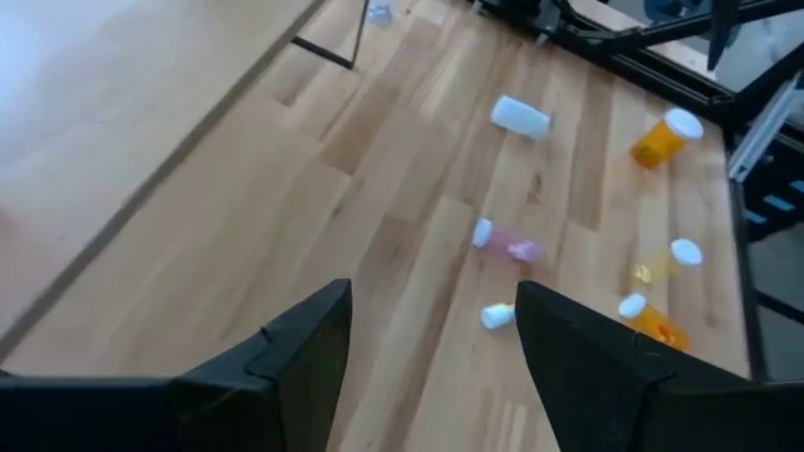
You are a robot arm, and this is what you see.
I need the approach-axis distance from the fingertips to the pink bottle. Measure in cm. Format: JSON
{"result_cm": 27.9}
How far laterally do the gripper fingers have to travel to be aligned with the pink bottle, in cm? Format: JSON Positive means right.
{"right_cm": 7.9}
